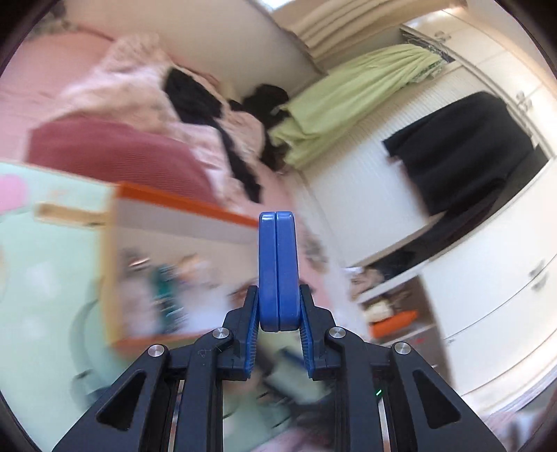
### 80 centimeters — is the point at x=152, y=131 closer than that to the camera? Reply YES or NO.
YES

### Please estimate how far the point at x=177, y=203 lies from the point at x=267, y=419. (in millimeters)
~291 millimeters

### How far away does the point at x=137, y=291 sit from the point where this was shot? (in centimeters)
~17.8 centimeters

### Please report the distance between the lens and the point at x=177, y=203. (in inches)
~8.2 inches

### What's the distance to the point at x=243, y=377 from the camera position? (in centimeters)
~6.3 centimeters

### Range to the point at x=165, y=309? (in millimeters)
~194 millimeters

